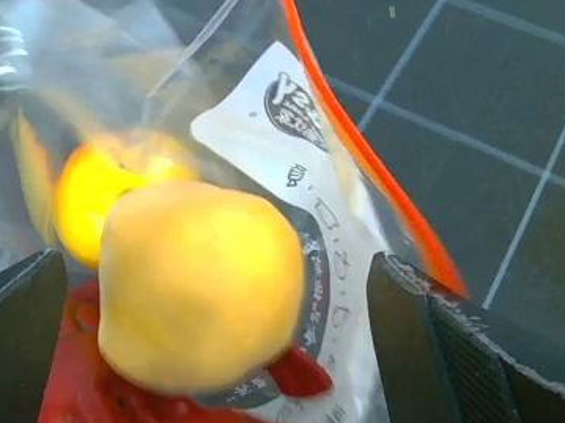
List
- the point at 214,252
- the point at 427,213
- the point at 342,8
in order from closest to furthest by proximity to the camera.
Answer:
the point at 214,252, the point at 427,213, the point at 342,8

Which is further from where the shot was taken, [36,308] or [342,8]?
[342,8]

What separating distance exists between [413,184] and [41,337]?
0.276 metres

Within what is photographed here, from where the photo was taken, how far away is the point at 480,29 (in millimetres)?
428

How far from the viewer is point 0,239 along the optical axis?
1.133 feet

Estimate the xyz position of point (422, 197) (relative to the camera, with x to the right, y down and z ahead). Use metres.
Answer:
(0.080, -0.008, 0.367)

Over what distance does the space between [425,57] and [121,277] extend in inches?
12.33

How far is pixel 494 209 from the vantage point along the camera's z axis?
36.4cm

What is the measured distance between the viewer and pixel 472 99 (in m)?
0.400

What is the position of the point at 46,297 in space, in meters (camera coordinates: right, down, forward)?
(-0.052, 0.019, 0.133)

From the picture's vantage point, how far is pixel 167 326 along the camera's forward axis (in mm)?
160

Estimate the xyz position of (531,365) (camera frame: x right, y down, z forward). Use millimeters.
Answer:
(33, 20, 85)

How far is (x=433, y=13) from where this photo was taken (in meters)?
0.435

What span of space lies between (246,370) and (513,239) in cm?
23.4

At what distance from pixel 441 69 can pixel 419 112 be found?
39mm

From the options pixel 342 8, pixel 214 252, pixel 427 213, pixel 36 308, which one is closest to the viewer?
pixel 36 308

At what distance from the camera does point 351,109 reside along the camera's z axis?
0.396 meters

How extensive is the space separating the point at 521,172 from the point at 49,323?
0.312 metres

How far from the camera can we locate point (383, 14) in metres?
0.433

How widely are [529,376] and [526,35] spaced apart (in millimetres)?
396

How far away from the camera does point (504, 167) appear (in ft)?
1.239

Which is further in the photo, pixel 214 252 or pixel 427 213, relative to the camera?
pixel 427 213
